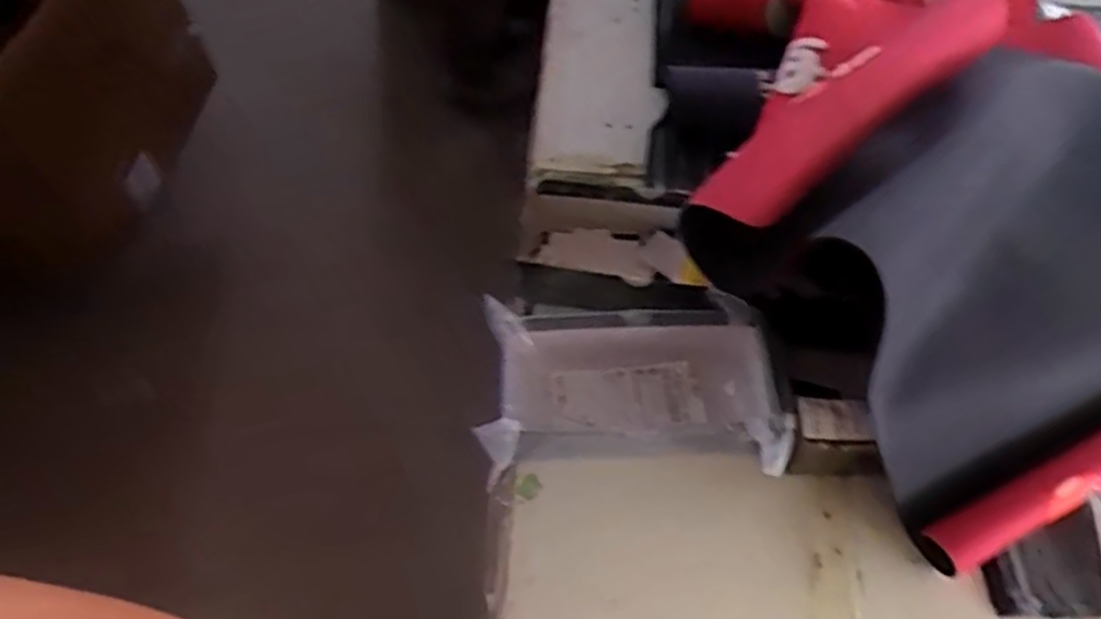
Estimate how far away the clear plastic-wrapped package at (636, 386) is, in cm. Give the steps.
Edges: (479, 429), (794, 431)
Physical size ≈ 26.0 cm
Size in pixels = √((794 − 479)² + (431 − 429)²) = 315 px
Focal length ≈ 800 px
Distance = focal length × physical size ÷ size in pixels = 800 × 26.0 ÷ 315 = 66.0 cm
